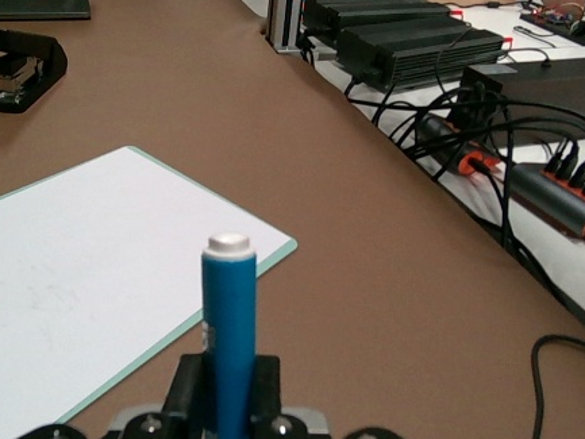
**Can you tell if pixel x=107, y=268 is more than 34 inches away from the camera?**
no

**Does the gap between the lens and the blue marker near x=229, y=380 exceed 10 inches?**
no

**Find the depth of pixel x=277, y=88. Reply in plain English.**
Measured from the camera, pixel x=277, y=88 is 27.1 inches away.

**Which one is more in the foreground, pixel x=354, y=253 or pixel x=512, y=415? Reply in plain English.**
In the comparison between pixel x=354, y=253 and pixel x=512, y=415, the closer to the camera is pixel x=512, y=415.

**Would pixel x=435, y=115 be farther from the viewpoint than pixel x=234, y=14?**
no

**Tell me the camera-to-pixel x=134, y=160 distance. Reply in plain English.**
Pixel x=134, y=160 lies at roughly 20.0 inches from the camera.

